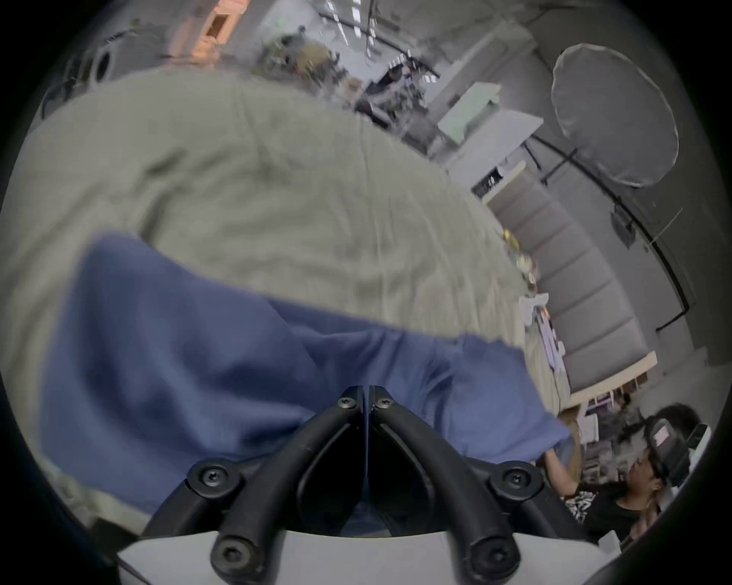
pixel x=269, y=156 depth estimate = 22.1 cm
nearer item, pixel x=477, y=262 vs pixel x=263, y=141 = pixel x=263, y=141
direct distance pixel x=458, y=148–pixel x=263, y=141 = 401.3 cm
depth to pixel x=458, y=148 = 301.1 cm
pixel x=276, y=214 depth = 17.9 cm
